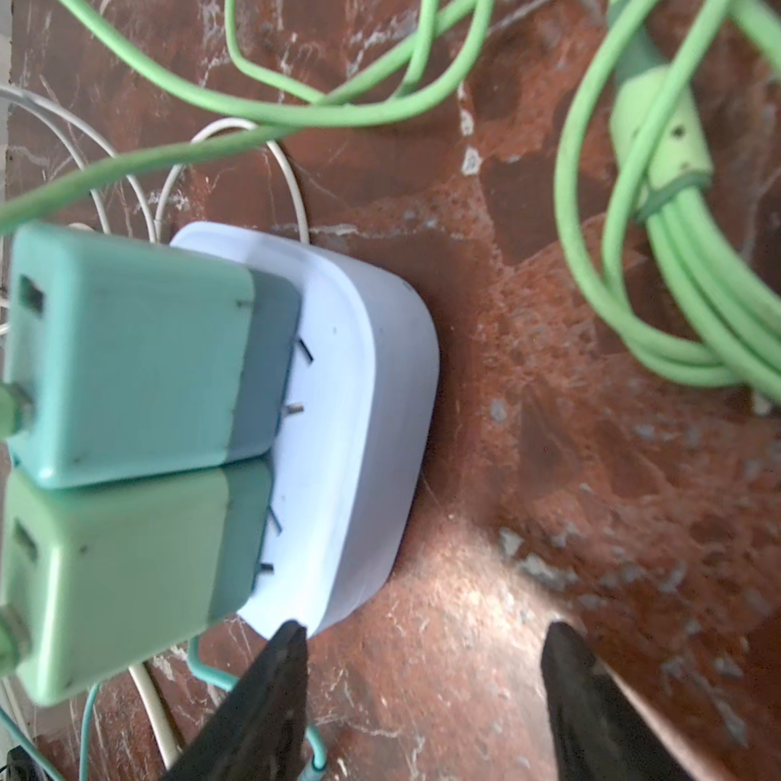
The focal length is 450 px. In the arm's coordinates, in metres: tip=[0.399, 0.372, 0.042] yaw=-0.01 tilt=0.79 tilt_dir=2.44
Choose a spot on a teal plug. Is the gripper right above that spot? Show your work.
Teal plug: pixel (149, 341)
Where the gripper would land: (480, 593)
Offset right in the picture ≈ -0.027 m
Offset up in the picture ≈ 0.058 m
Picture right, in the arm's axes = (cos(yaw), sin(yaw)) = (cos(-0.01), sin(-0.01)) = (1.000, -0.010)
Picture up, in the arm's axes = (-sin(yaw), cos(yaw)) = (0.010, 1.000)
Move = offset right × picture right + offset up × picture up = -0.027 × (1.000, -0.010) + 0.058 × (0.010, 1.000) = (-0.026, 0.058) m
Goal = tip + move = (0.399, 0.372) + (-0.026, 0.058) = (0.373, 0.430) m
Length of the move = √((-0.026)² + 0.058²) = 0.064 m
Lined up (within 0.02 m)? 0.064 ≥ 0.02, so no
